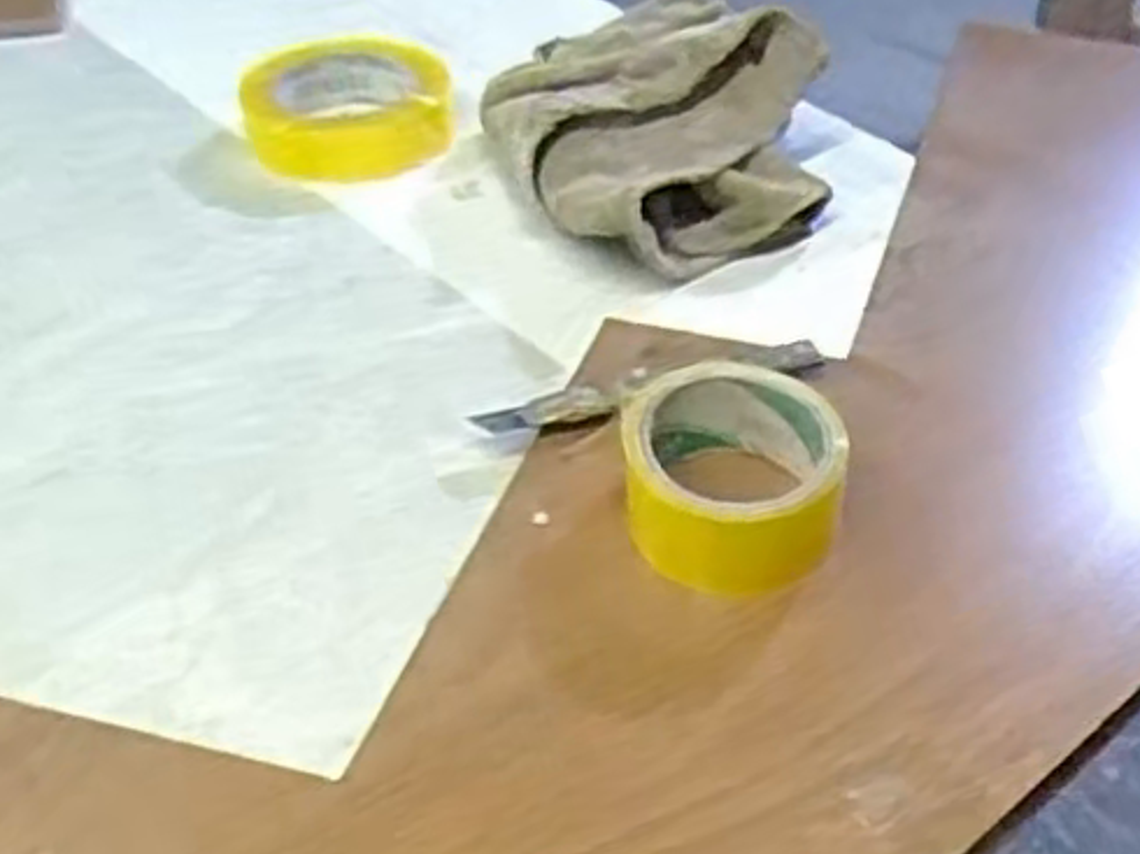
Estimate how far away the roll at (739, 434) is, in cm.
55.9
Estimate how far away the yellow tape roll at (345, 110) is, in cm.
80.7
